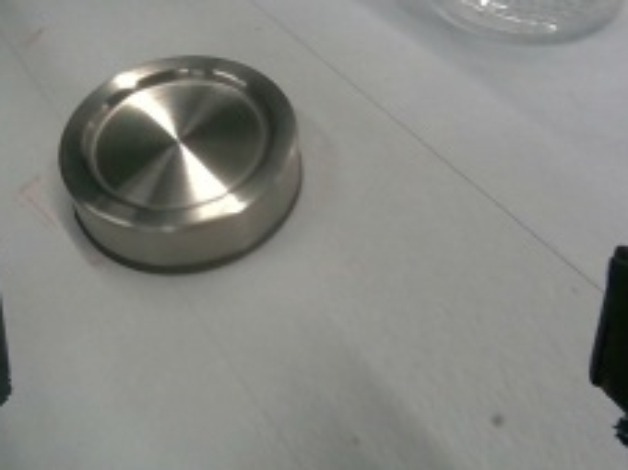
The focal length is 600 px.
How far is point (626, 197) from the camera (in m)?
0.178
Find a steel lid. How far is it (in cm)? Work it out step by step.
Pixel: (181, 156)
Endpoints: (65, 179), (298, 148)
Apparent span = √((298 − 65)² + (179 − 148)²) = 235 px
Actual span ≈ 6.9 cm
Distance from the camera = focal length × actual span ÷ apparent span = 600 × 6.9 ÷ 235 = 17.6 cm
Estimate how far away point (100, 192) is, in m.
0.172
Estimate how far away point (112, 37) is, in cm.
24.0
